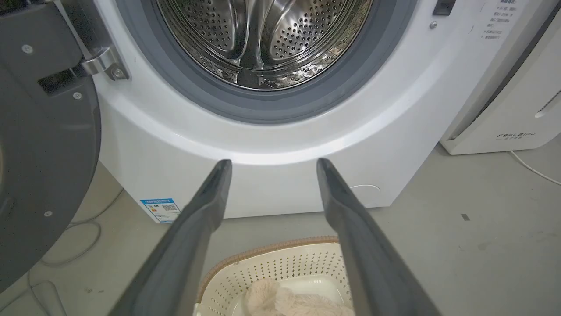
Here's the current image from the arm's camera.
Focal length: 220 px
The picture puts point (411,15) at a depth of 25.1 centimetres.
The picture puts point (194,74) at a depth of 32.7 centimetres.
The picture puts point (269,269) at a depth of 40.8 centimetres.
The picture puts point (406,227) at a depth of 55.3 centimetres.
